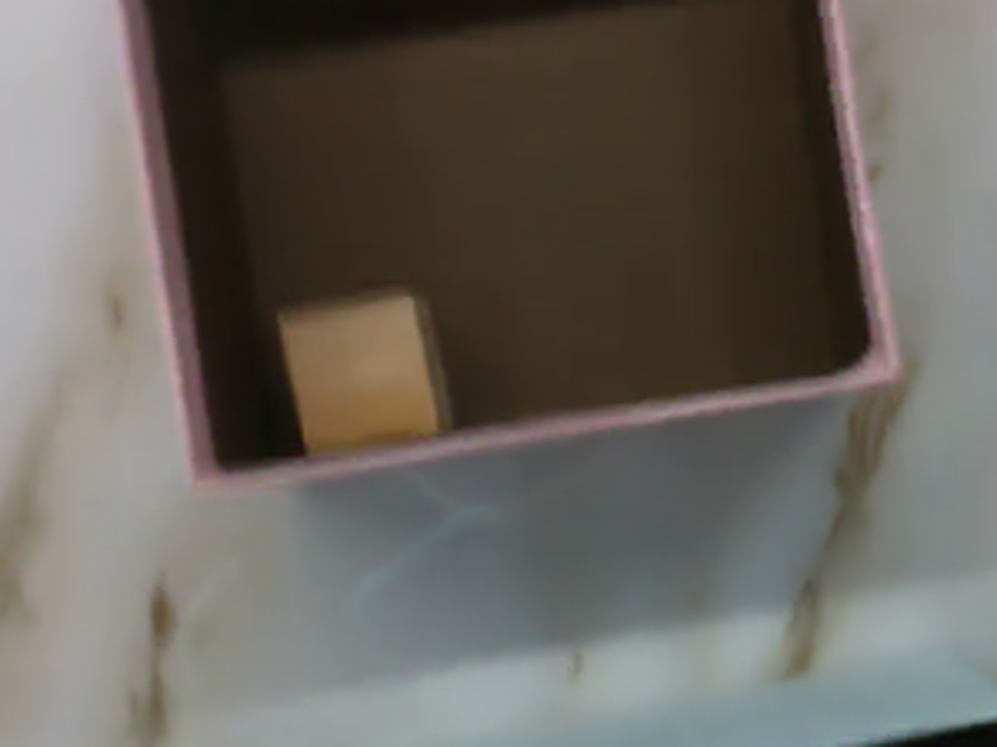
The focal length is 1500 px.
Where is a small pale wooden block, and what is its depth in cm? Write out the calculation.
Pixel: (368, 395)
Edge pixels: (294, 384), (435, 360)
Size in pixels = √((435 − 294)² + (384 − 360)²) = 143 px
True size ≈ 3.2 cm
Depth = focal length × true size ÷ size in pixels = 1500 × 3.2 ÷ 143 = 33.6 cm
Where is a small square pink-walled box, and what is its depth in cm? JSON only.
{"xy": [495, 88], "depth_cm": 36.7}
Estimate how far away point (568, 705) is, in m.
0.370
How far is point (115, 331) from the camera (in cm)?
36.7
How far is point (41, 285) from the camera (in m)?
0.366
